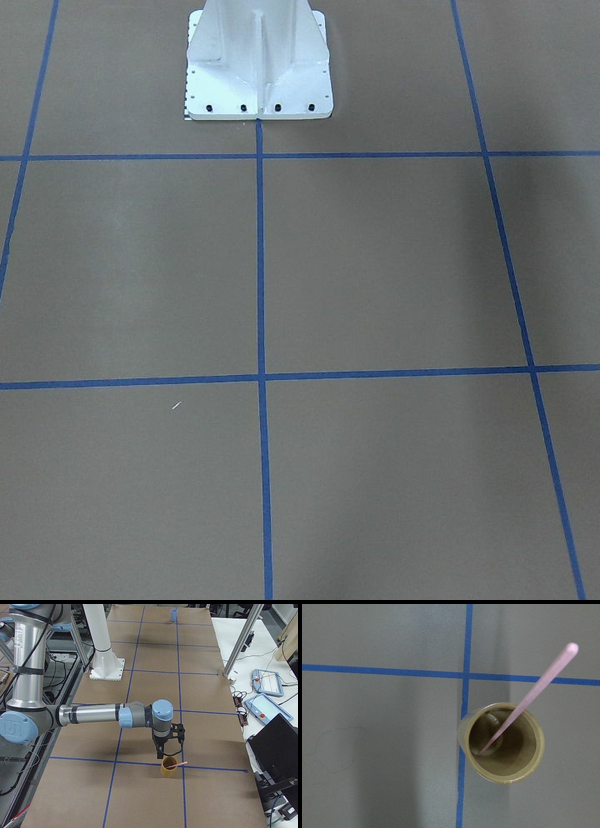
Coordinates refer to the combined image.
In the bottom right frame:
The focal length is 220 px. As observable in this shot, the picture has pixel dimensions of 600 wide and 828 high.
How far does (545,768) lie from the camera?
34.9cm

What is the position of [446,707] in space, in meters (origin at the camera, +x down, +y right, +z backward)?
(-0.012, -0.007, -0.343)

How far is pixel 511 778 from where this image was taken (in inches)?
8.56

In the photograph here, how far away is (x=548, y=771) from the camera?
1.147ft

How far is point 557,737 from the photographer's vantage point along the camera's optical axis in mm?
350

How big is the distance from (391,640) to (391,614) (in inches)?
1.64

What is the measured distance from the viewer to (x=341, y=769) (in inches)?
13.23

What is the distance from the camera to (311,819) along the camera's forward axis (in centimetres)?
33.4

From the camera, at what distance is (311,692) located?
0.335m

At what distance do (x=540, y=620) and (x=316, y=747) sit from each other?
41.0cm

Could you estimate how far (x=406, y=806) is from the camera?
0.340 meters

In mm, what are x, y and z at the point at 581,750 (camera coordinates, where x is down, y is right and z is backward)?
(57, 213, -352)

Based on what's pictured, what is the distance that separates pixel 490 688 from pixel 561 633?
5.79 inches

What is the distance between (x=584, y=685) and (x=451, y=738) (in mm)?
236
